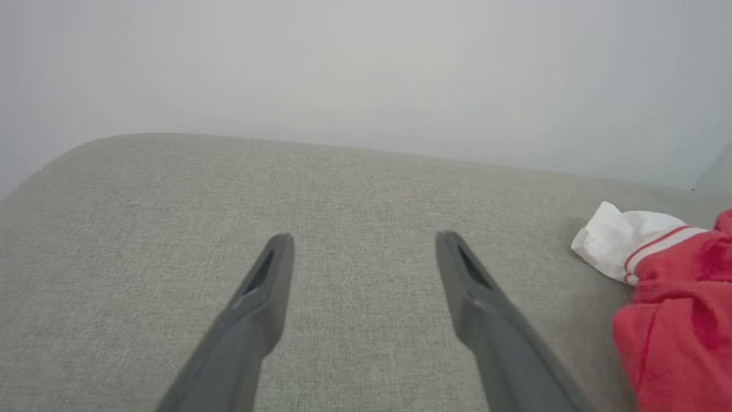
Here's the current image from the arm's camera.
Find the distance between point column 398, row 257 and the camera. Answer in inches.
10.6 in
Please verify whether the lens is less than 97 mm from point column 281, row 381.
Nope
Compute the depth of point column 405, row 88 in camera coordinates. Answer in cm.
53.3 cm
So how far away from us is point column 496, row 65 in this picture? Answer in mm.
523 mm
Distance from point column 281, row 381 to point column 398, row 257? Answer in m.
0.116 m
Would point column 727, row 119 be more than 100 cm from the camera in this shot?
Nope
